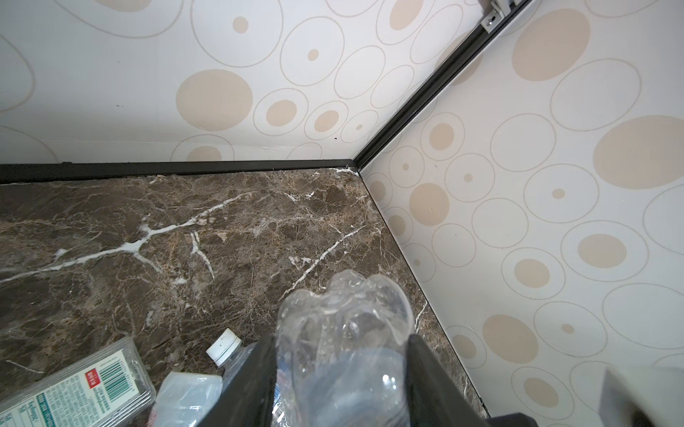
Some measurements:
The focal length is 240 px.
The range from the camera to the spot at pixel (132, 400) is 19.6 centimeters.
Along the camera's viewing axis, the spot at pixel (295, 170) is 52.3 centimeters out.
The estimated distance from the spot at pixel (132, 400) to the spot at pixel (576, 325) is 68.5 centimeters.
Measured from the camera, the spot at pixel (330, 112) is 49.5 centimeters away.
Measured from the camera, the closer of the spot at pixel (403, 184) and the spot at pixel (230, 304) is the spot at pixel (230, 304).
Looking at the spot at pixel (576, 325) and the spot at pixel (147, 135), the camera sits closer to the spot at pixel (147, 135).
